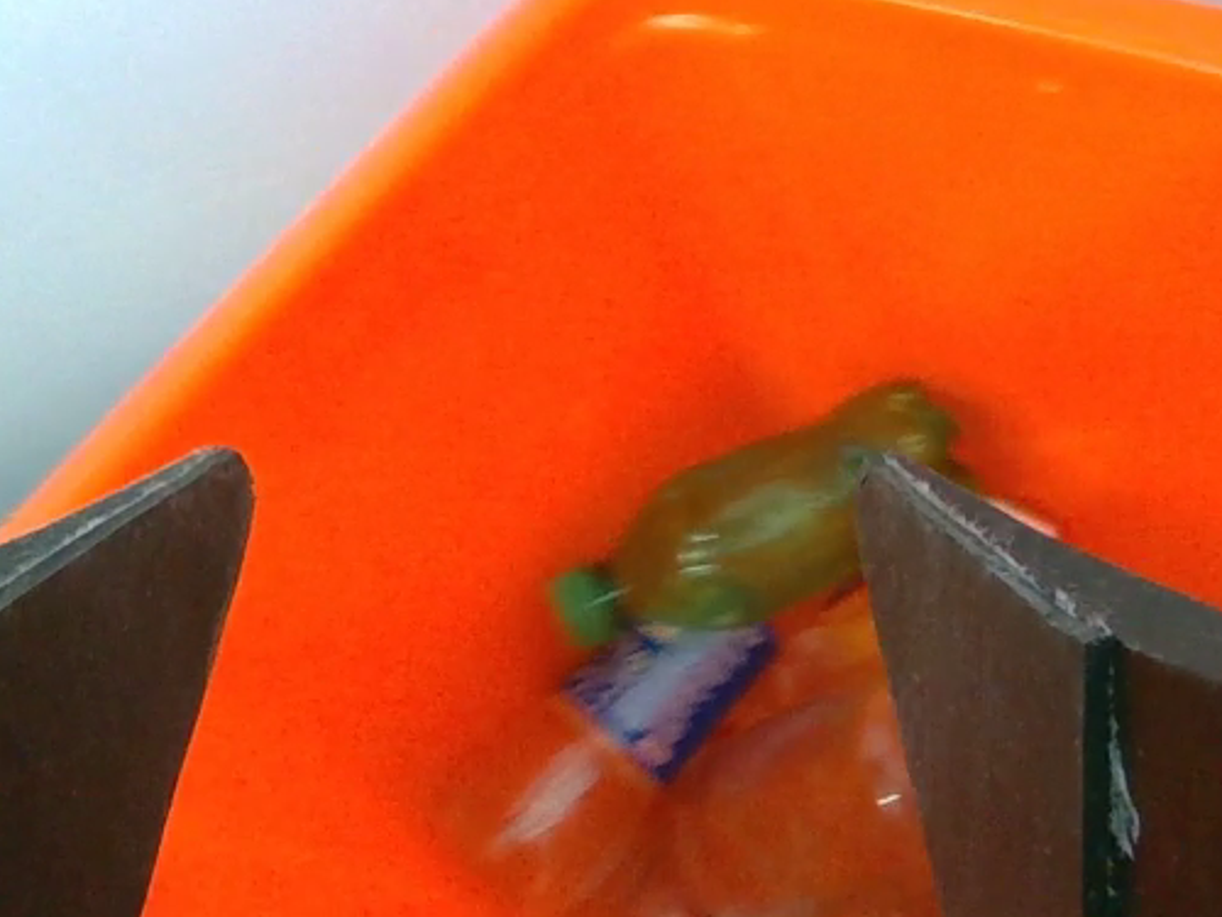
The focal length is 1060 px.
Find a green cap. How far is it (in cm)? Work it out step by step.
Position in the image: (585, 592)
Opposite edges: (585, 568), (585, 646)
Span in the image = 646 − 568 = 78 px
True span ≈ 2.9 cm
Depth = focal length × true span ÷ span in the image = 1060 × 2.9 ÷ 78 = 39.4 cm
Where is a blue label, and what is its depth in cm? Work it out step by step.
Position in the image: (663, 683)
Opposite edges: (632, 630), (721, 713)
Span in the image = √((721 − 632)² + (713 − 630)²) = 122 px
True span ≈ 4.4 cm
Depth = focal length × true span ÷ span in the image = 1060 × 4.4 ÷ 122 = 38.2 cm
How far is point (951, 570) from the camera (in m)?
0.11
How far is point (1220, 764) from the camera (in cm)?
6.4
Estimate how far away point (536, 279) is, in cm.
34.7
